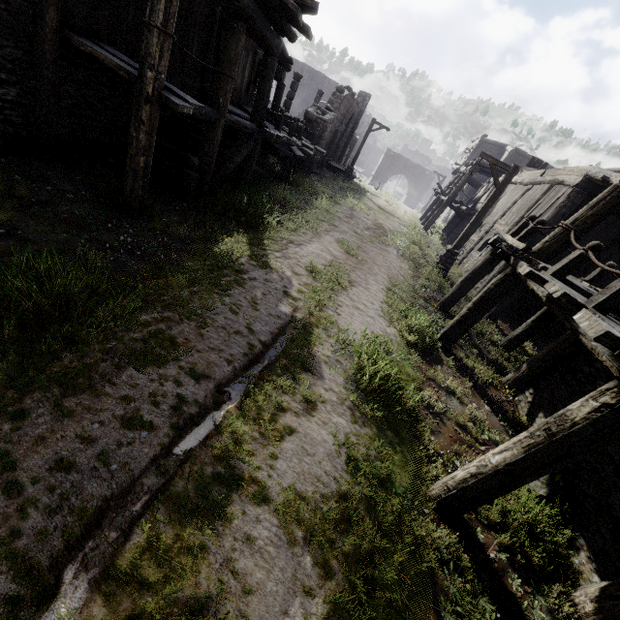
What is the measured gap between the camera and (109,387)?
321 centimetres

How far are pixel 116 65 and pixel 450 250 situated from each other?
40.1 ft

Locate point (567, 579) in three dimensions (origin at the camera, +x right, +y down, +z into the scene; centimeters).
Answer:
(340, 357, 410)

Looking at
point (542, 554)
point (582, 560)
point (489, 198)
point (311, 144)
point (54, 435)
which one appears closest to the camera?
point (54, 435)

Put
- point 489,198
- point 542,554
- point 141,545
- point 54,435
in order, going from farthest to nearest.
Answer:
1. point 489,198
2. point 542,554
3. point 54,435
4. point 141,545

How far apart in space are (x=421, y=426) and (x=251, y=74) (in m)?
13.6

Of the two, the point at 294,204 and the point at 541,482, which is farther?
the point at 294,204

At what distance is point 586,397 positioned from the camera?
10.1 feet

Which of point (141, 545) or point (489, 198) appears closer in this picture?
point (141, 545)

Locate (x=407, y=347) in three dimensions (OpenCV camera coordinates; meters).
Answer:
(2.29, 0.88, 7.28)

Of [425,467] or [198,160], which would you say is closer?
[425,467]

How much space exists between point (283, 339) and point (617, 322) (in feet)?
15.0

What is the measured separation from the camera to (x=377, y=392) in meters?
4.76

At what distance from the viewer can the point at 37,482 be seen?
2.39m

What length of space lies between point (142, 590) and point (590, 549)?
5.63m

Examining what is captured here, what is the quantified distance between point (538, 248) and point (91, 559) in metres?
8.24

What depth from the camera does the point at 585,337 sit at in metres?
3.51

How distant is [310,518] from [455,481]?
204cm

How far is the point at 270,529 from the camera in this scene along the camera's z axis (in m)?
2.82

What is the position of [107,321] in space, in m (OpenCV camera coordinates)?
(-2.56, 0.14, 3.91)

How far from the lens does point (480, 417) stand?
618 centimetres

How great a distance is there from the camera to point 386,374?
5.28m

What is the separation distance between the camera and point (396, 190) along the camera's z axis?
240 feet
